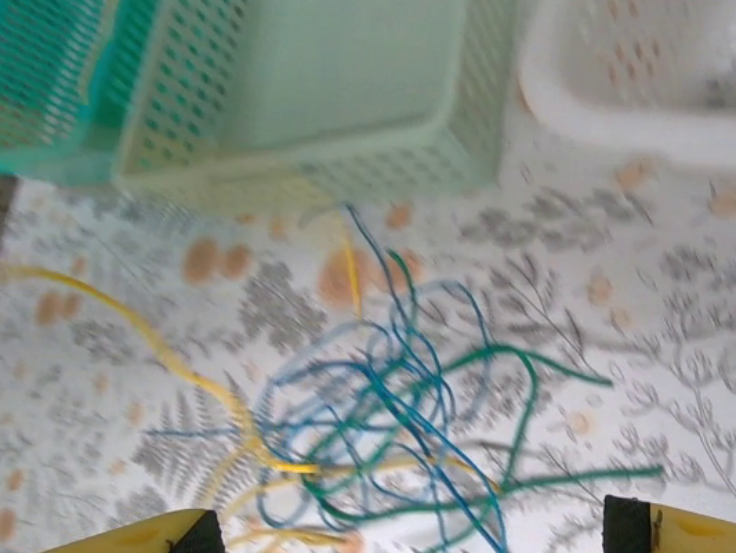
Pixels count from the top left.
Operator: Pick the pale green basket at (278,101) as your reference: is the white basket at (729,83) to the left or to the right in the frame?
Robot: right
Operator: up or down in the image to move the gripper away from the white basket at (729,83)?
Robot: down
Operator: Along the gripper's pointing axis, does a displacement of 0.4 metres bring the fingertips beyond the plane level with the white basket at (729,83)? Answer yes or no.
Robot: yes
